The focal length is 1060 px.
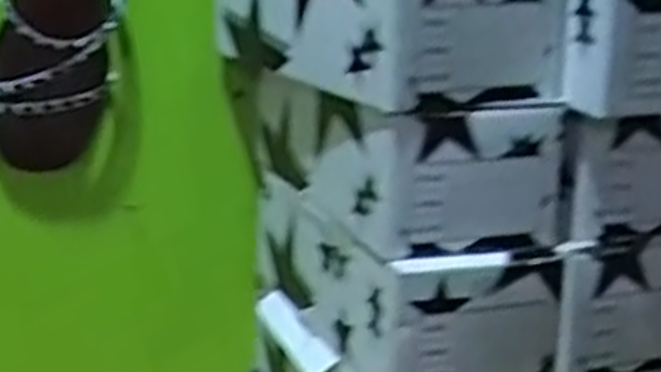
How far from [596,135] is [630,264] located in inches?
3.80

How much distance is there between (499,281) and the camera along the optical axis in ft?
2.174

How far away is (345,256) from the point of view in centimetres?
70.3

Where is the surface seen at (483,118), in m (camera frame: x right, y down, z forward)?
(0.094, -0.041, 0.655)

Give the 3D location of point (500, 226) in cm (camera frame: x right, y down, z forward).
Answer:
(10.8, 2.6, 67.8)

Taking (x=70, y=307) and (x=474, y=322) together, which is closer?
(x=474, y=322)

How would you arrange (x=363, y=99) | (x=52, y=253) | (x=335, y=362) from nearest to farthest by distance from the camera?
(x=363, y=99), (x=335, y=362), (x=52, y=253)

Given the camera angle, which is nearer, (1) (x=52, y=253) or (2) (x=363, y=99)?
(2) (x=363, y=99)

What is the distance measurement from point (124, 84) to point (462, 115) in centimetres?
30.9

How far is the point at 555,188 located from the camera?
679 mm

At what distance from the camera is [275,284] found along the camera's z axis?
33.79 inches

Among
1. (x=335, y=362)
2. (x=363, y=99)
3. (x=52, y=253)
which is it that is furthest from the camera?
(x=52, y=253)

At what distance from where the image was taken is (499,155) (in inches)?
26.11

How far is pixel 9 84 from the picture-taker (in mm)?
752

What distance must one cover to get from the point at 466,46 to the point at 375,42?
0.459ft

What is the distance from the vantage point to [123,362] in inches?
35.69

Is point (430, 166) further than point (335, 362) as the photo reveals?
No

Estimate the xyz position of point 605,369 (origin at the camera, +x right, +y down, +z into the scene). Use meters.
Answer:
(0.182, 0.122, 0.711)

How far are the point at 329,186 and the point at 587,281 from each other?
0.179 meters

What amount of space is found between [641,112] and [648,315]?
14.5cm

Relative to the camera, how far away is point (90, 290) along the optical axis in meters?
0.882

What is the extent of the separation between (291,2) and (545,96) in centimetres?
17.8

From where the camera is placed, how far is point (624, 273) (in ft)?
2.335
